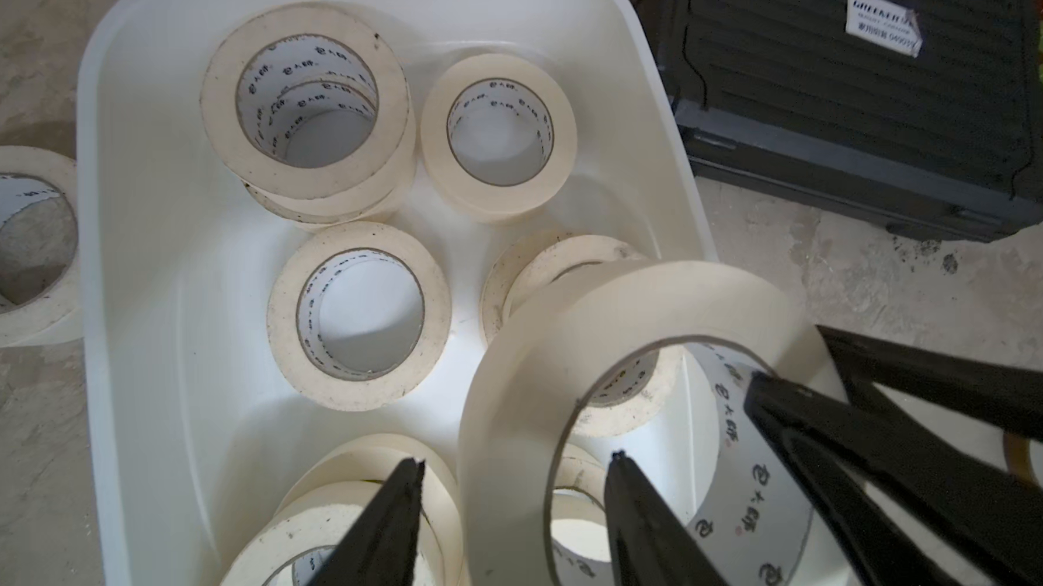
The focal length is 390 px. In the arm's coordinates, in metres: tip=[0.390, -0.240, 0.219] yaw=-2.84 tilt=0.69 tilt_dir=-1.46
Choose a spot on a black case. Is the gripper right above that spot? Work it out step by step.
Black case: pixel (844, 98)
Spot straight below the gripper: (521, 481)
Gap right in the image: about 0.267 m
Gap up in the image: about 0.200 m
Image right, in the arm's axes = (cos(yaw), sin(yaw)) = (cos(-2.84), sin(-2.84)) = (-0.955, -0.297)
Image up, in the arm's axes = (-sin(yaw), cos(yaw)) = (0.297, -0.955)
Move = gap right * image right + gap up * image up = 0.267 * (-0.955, -0.297) + 0.200 * (0.297, -0.955) = (-0.196, -0.270) m
Target = tip + move = (0.390, -0.240) + (-0.196, -0.270) = (0.194, -0.510) m
Length of the move = sqrt((-0.196)^2 + (-0.270)^2) = 0.334 m
Lined up (within 0.02 m)? 0.334 >= 0.02, so no
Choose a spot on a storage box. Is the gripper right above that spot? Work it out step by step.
Storage box: pixel (141, 291)
Spot straight below the gripper: (521, 481)
Gap right in the image: about -0.184 m
Gap up in the image: about 0.058 m
Image right, in the arm's axes = (cos(yaw), sin(yaw)) = (cos(-2.84), sin(-2.84)) = (-0.955, -0.297)
Image up, in the arm's axes = (-sin(yaw), cos(yaw)) = (0.297, -0.955)
Move = gap right * image right + gap up * image up = -0.184 * (-0.955, -0.297) + 0.058 * (0.297, -0.955) = (0.193, -0.001) m
Target = tip + move = (0.390, -0.240) + (0.193, -0.001) = (0.583, -0.241) m
Length of the move = sqrt(0.193^2 + (-0.001)^2) = 0.193 m
Lined up (within 0.02 m)? 0.193 >= 0.02, so no
